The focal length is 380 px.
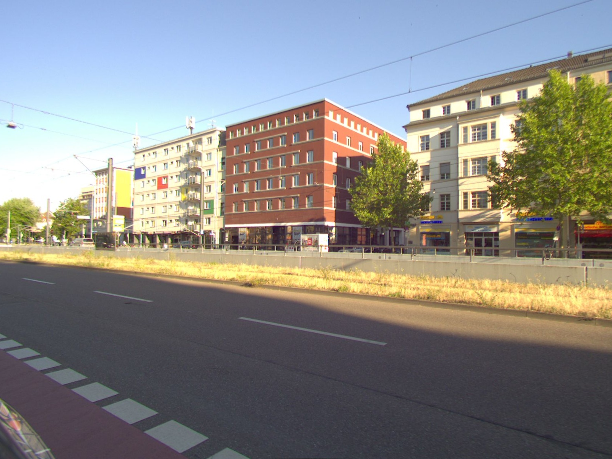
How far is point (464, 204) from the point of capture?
40.1 m

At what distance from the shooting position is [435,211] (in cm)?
4203

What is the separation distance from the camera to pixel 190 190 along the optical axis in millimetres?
71540

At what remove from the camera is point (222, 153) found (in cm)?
6606

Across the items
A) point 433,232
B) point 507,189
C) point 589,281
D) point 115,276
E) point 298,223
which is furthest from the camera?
point 298,223

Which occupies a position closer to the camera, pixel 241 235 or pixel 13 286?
pixel 13 286

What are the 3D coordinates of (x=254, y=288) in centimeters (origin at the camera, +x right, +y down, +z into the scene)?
(-145, 165, 1093)

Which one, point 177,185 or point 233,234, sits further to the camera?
point 177,185

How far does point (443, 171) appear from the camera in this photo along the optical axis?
41789 mm

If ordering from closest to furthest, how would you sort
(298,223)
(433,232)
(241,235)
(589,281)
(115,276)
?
(589,281)
(115,276)
(433,232)
(298,223)
(241,235)

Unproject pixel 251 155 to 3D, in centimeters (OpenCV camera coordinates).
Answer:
(-853, -1133, 6069)

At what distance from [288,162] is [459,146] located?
80.6ft

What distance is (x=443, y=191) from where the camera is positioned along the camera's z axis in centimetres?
4154

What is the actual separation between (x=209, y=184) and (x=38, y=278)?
53.7 meters

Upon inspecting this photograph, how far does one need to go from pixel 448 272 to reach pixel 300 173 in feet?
142

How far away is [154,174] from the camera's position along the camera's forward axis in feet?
261

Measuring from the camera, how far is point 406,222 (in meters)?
38.0

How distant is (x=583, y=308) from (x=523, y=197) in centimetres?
2645

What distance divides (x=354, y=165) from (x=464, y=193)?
834 inches

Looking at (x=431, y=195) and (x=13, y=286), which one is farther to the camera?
(x=431, y=195)

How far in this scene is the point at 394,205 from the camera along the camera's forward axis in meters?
37.1

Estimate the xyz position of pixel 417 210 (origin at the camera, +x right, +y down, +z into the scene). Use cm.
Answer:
(1103, -184, 3763)

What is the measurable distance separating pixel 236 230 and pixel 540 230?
4304cm
